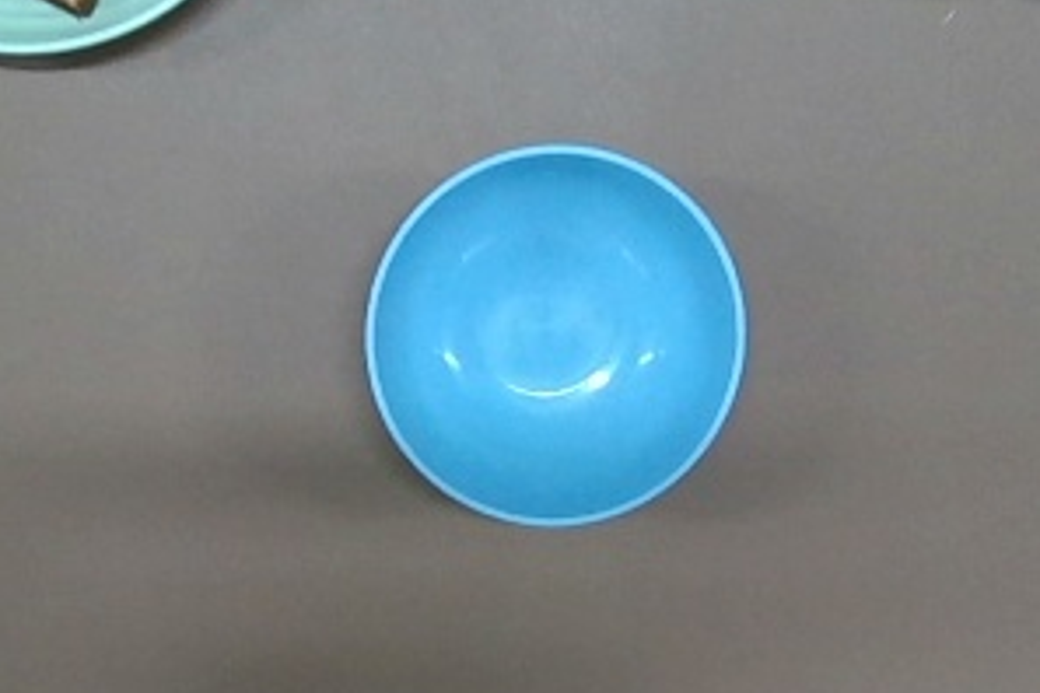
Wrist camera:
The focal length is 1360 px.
Looking through the camera, the blue bowl near column 555, row 330 is about 51.3 centimetres away.
The blue bowl near column 555, row 330 is approximately 13.3 centimetres in width.
